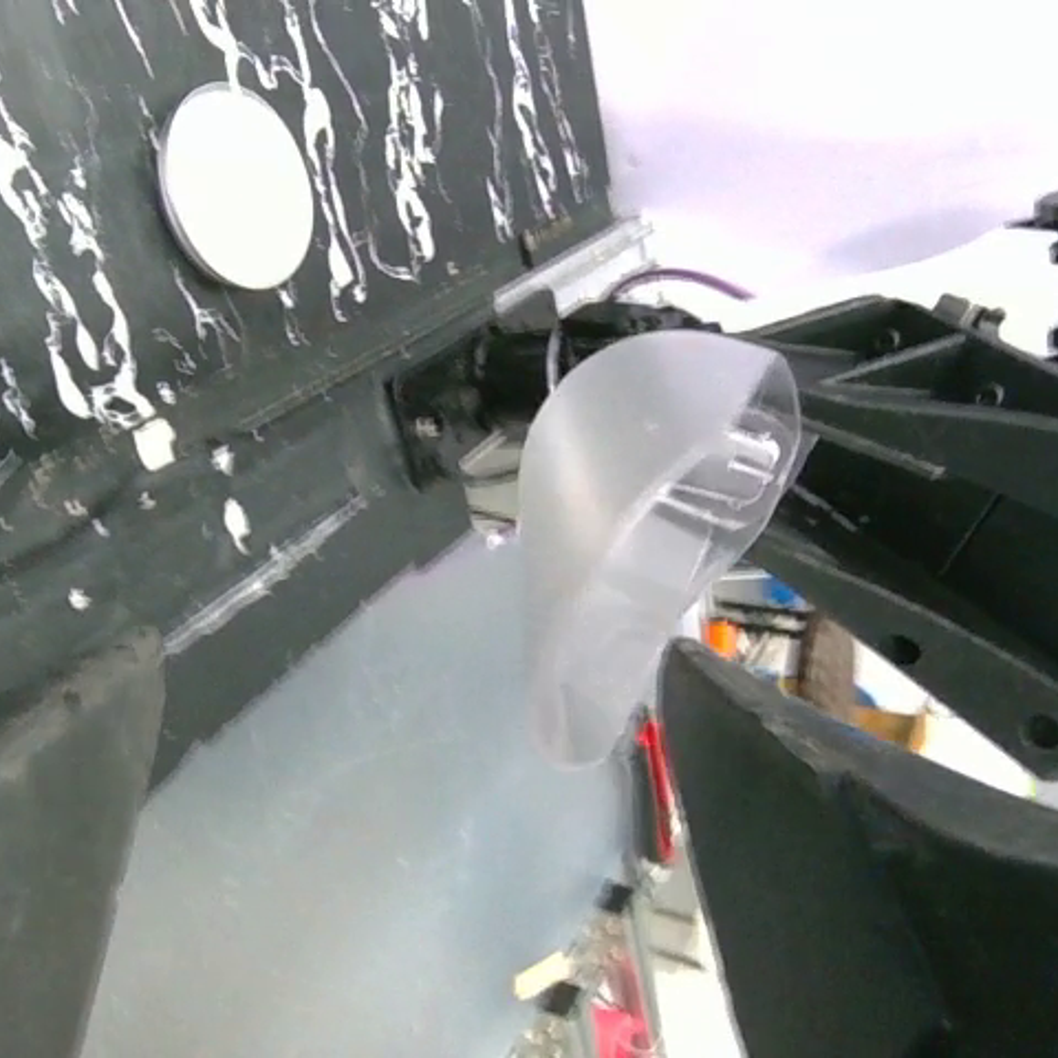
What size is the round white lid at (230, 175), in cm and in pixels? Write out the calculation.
Real size ~ 9.1 cm
Edge pixels: (201, 86), (268, 289)
Apparent size = sqrt((268 - 201)**2 + (289 - 86)**2) = 214 px
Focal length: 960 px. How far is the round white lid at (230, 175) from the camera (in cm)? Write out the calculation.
Depth = focal length * real size / apparent size = 960 * 9.1 / 214 = 40.8 cm
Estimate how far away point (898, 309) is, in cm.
23.9
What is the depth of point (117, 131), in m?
0.387
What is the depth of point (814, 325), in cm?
23.6
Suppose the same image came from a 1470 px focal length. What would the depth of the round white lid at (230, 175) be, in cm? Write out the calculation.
Depth = focal length * real size / apparent size = 1470 * 9.1 / 214 = 62.5 cm
